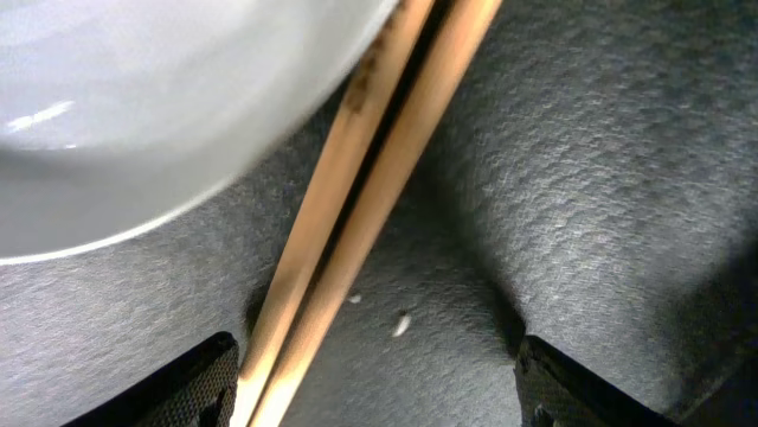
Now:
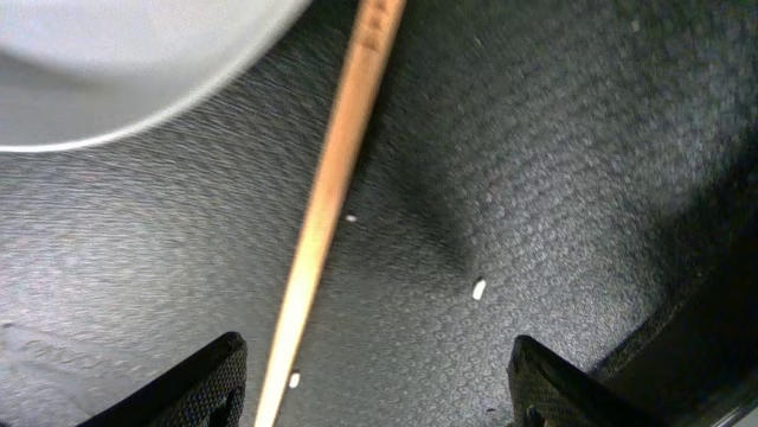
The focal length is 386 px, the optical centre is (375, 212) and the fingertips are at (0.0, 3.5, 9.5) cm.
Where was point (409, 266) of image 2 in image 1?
[432, 331]
